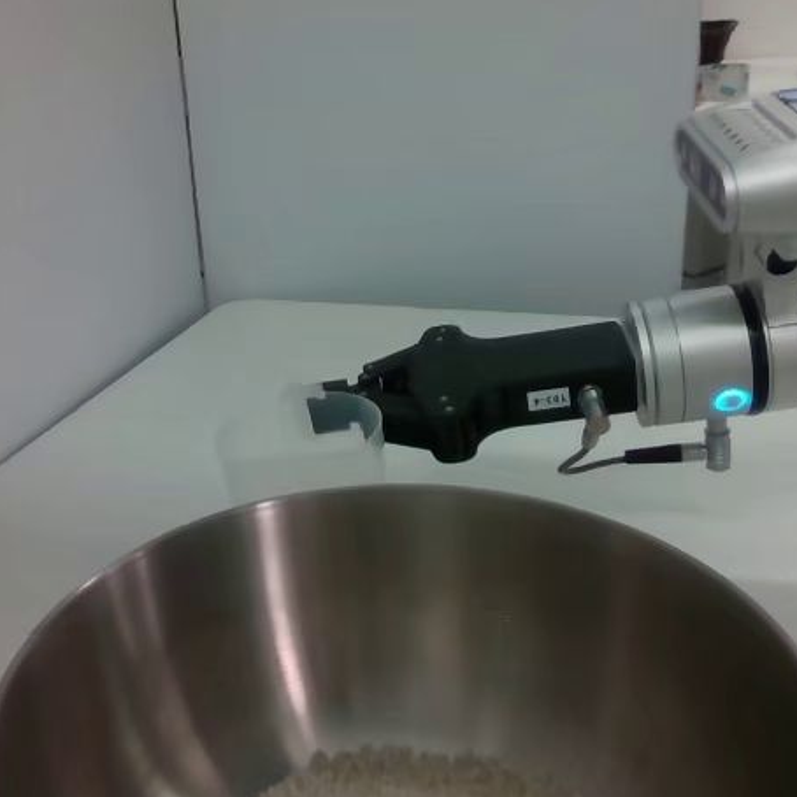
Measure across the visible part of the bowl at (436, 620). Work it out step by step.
Physical span: about 21.8 cm
Edge pixels: (25, 645), (792, 645)
Span in pixels = 792 - 25 = 767 px
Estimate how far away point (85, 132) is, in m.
0.722
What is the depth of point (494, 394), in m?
0.471
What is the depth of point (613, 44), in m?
0.787
